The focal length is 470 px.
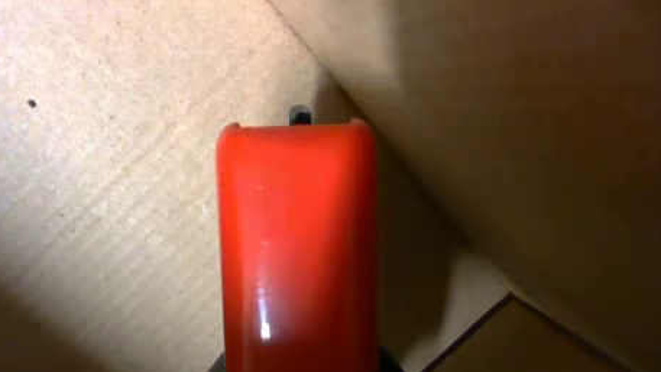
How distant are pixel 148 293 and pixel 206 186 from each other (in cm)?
3.0

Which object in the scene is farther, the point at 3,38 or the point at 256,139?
the point at 3,38

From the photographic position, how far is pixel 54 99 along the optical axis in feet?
0.330

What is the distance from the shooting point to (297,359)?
0.059m

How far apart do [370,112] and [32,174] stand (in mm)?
78

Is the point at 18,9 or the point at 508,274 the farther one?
the point at 508,274

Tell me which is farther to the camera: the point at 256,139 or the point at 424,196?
the point at 424,196

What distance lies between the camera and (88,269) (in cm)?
10.9

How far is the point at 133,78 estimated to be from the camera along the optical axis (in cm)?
10.4

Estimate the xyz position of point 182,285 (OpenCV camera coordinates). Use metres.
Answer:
(-0.037, 0.025, 0.114)

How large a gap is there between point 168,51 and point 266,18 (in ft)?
0.076

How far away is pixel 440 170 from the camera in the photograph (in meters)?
0.104

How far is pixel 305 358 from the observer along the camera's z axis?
2.32 inches

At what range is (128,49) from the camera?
0.102m

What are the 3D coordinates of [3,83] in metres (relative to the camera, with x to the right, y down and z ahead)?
(-0.070, -0.022, 0.098)

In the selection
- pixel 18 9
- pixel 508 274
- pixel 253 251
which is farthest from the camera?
pixel 508 274

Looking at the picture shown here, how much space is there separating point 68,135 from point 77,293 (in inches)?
1.48

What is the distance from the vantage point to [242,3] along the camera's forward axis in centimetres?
10.6

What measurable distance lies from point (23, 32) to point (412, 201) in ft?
0.321

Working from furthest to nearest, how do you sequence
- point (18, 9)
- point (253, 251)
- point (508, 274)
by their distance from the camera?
point (508, 274) → point (18, 9) → point (253, 251)

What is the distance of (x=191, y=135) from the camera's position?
4.26 inches

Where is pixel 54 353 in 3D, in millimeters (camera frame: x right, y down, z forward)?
(-68, 41, 111)
